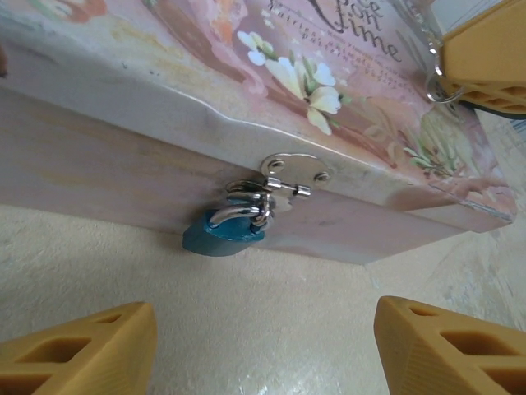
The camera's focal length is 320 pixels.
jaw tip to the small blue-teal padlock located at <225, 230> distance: 3.5 centimetres
